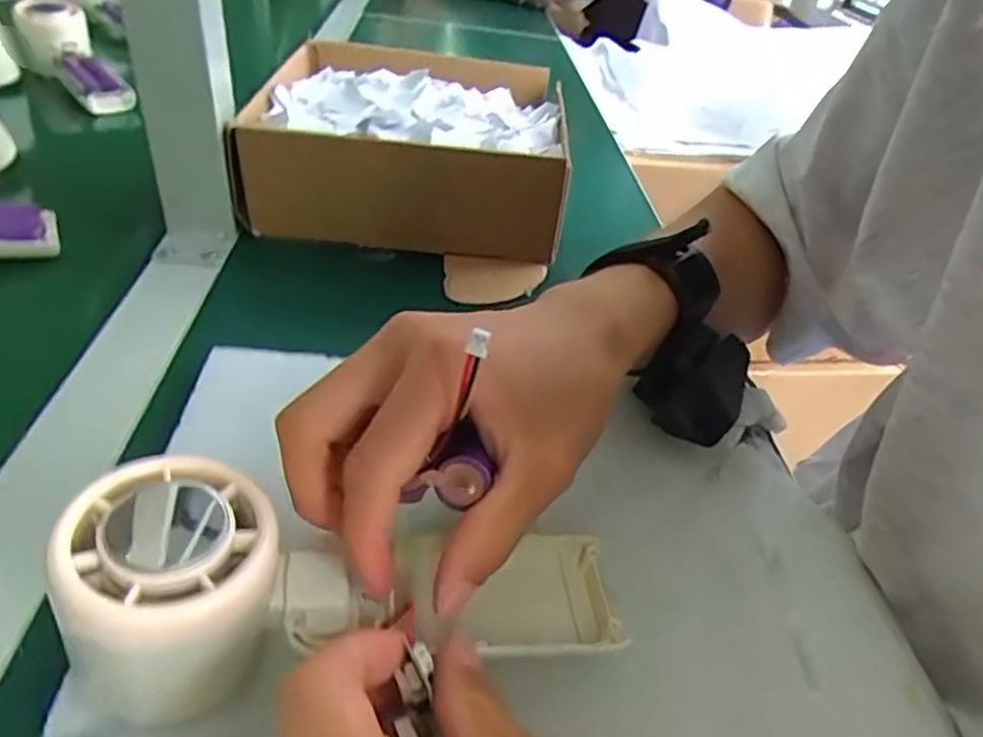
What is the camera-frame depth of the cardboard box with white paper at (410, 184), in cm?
48.1
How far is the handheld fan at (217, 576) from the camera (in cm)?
20.2
